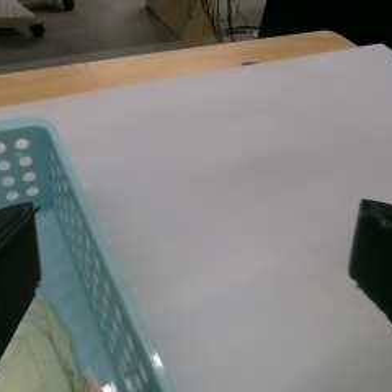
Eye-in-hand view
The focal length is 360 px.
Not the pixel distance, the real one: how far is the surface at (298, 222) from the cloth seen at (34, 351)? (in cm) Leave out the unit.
23.7
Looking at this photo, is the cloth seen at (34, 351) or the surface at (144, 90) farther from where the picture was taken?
surface at (144, 90)
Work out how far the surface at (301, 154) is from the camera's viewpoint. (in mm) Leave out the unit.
396
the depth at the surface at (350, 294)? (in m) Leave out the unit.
0.292
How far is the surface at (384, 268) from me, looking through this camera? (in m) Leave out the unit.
0.082
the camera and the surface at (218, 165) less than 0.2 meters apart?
no
